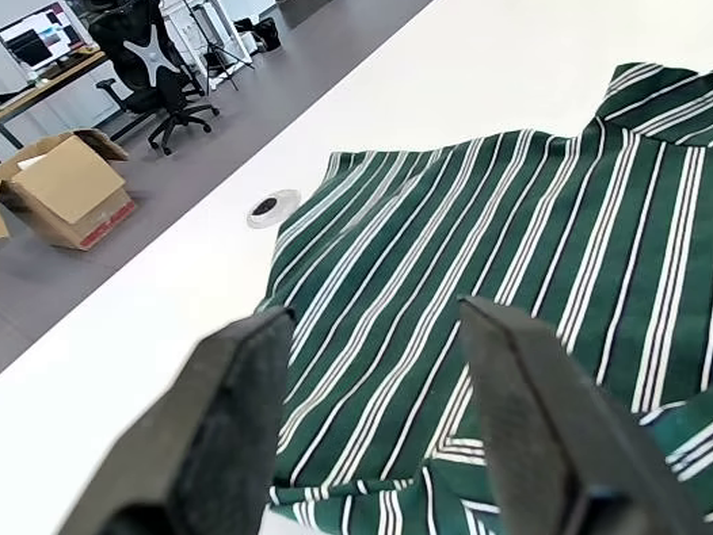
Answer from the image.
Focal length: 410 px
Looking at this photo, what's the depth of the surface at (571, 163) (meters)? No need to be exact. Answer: 0.31 m
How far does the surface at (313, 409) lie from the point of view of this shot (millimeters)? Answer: 222 mm
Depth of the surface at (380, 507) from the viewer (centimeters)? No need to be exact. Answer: 17 cm
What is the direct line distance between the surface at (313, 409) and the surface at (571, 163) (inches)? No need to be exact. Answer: 10 in
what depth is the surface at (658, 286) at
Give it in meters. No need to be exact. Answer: 0.21 m
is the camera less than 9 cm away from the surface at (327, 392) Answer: no
